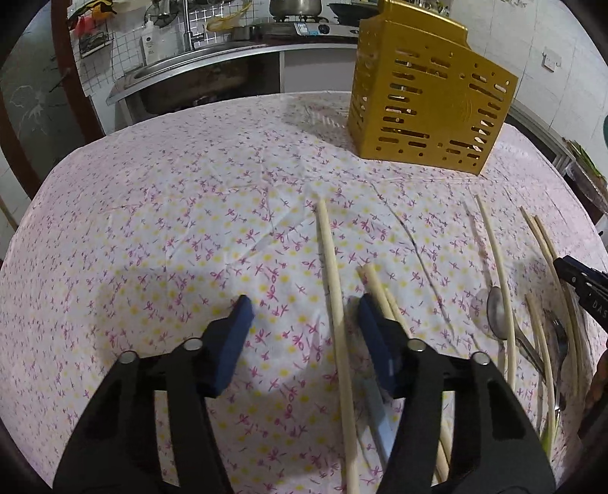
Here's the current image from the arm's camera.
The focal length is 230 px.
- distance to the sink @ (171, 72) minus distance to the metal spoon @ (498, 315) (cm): 37.2
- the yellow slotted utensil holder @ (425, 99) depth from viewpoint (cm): 14.9
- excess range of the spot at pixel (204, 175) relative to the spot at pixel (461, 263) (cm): 4.0
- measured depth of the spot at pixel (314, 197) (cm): 16.6
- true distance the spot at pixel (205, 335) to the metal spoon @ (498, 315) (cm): 16.7
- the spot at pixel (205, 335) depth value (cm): 8.1
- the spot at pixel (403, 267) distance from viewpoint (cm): 13.7
